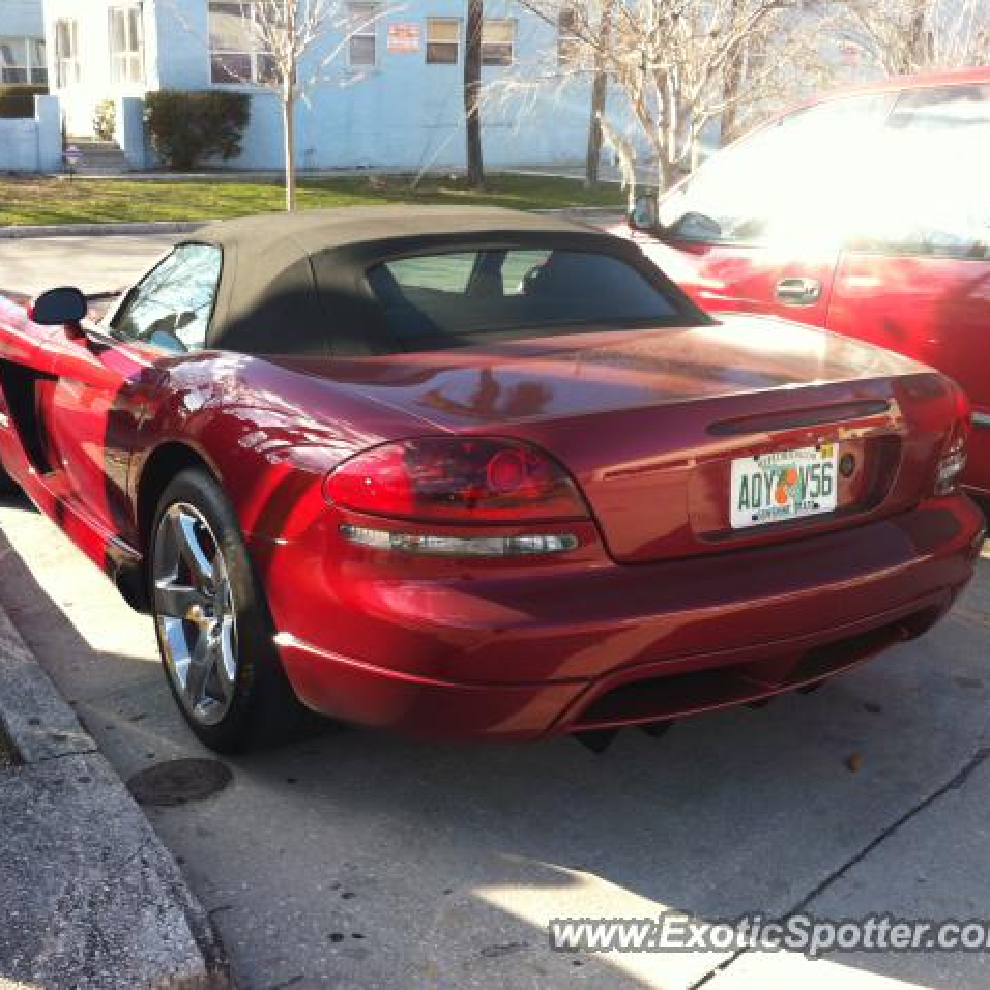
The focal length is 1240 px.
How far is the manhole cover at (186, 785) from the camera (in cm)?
322.9
